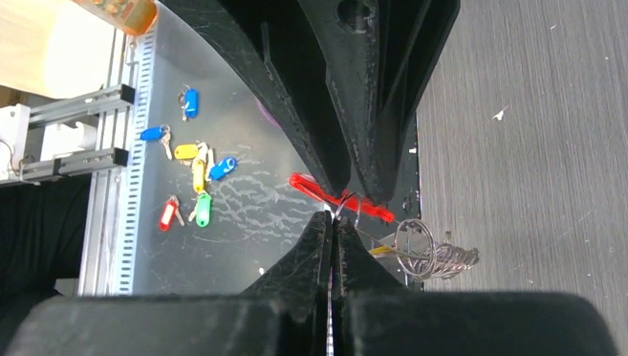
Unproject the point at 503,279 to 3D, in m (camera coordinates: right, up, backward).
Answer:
(0.209, -0.112, -0.443)

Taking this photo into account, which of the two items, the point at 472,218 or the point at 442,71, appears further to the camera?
the point at 442,71

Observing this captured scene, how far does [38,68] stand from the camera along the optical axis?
1535 mm

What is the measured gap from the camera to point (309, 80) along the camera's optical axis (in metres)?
0.133

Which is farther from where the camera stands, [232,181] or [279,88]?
[232,181]

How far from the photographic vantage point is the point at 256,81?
0.127 meters

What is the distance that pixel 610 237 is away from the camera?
0.405 m

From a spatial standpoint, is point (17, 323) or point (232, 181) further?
point (17, 323)

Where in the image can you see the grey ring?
(416, 248)

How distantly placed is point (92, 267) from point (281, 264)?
74.2 centimetres

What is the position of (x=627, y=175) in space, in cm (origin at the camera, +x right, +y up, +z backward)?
(32.7, 0.2, -40.7)

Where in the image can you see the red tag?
(369,210)

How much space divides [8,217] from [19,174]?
0.120 m

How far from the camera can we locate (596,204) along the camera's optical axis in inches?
16.34

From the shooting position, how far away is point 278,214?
58.2 cm

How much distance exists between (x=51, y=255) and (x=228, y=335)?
41.16 inches

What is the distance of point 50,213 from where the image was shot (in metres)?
0.909

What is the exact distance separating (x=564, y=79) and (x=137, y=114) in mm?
665

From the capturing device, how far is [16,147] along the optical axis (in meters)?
0.823
